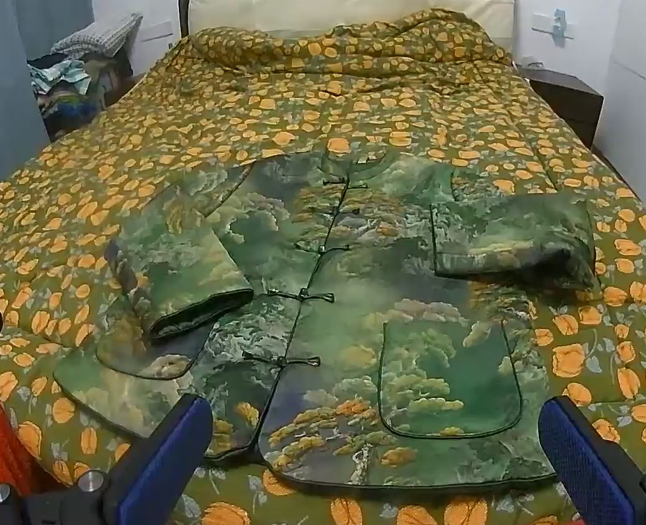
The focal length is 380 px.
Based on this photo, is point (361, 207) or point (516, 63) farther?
point (516, 63)

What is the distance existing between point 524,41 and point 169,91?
1877 mm

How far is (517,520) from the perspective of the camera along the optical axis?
0.25 meters

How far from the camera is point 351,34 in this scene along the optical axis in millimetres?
1464

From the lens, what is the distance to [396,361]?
1.201 ft

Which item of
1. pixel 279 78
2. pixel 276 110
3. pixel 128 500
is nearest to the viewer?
pixel 128 500

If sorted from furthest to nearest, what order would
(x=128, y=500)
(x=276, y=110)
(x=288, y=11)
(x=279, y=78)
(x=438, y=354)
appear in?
1. (x=288, y=11)
2. (x=279, y=78)
3. (x=276, y=110)
4. (x=438, y=354)
5. (x=128, y=500)

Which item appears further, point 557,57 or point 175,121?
point 557,57

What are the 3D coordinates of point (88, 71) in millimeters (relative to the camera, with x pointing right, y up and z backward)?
(-1487, 1185, -1836)

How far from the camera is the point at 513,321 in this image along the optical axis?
15.57 inches

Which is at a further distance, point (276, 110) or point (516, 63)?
point (516, 63)

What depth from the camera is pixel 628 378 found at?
1.071 feet

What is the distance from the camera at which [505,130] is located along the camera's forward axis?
2.886 ft

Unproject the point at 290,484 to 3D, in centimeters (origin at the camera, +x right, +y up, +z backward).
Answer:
(-3.2, -18.6, -28.5)

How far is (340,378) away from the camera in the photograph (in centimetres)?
36.0

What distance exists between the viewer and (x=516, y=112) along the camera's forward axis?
3.351 feet

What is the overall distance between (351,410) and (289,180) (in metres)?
0.46

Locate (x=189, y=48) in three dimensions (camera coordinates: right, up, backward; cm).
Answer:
(-72.0, 109.7, -167.6)

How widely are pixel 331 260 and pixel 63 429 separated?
0.40 metres

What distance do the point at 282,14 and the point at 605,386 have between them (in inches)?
78.91

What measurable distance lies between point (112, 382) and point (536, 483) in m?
0.44

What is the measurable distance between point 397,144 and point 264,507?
30.15 inches

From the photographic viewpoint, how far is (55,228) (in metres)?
0.68
